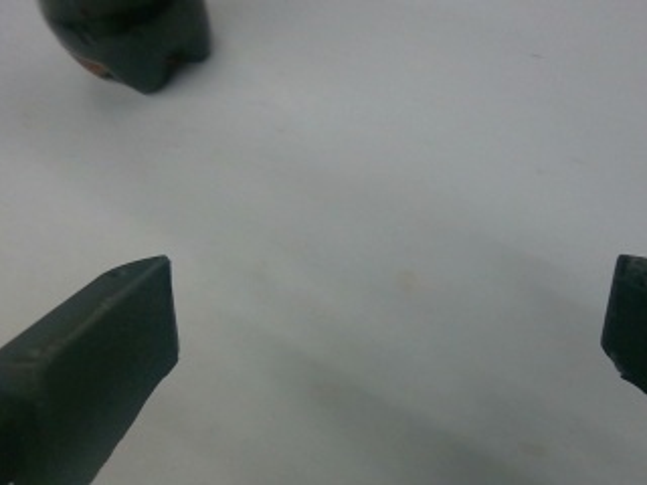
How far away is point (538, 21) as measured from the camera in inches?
7.44

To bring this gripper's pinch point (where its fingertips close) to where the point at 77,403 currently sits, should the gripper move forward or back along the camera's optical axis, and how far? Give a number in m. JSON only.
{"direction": "back", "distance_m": 0.048}

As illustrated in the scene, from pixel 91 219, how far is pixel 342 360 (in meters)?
0.11

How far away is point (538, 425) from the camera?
116 mm

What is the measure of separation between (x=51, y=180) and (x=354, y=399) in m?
0.14

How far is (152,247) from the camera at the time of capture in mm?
158

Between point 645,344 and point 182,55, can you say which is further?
point 182,55

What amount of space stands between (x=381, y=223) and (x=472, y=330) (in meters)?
0.05

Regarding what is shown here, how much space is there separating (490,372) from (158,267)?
3.71 inches

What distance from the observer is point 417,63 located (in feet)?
0.61

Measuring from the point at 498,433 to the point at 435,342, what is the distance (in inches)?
1.15

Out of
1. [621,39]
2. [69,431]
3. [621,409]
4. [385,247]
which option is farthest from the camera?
[621,39]

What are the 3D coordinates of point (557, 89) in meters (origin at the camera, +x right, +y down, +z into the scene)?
(0.093, -0.061, 0.170)

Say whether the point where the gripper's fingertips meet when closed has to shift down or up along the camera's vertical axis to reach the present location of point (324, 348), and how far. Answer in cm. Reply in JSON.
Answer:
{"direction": "down", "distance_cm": 2.6}

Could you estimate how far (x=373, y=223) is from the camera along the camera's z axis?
152 mm

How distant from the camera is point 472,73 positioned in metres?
0.18

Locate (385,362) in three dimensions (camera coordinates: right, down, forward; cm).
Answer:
(1.8, 3.6, 12.9)

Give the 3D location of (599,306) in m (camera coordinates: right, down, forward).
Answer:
(0.084, 0.019, 0.129)

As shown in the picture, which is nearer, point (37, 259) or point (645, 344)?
point (645, 344)

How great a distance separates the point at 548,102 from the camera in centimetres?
16.7

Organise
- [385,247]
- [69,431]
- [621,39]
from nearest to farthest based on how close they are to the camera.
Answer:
[69,431] → [385,247] → [621,39]

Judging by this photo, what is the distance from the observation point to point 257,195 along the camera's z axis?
0.16 metres

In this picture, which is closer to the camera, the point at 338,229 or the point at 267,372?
the point at 267,372

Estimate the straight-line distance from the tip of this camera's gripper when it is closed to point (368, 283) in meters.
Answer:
0.03

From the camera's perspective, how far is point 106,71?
7.29 inches

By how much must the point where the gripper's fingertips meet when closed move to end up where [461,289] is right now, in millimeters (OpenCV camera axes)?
(29, 9, 25)

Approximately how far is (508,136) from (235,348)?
0.406 ft
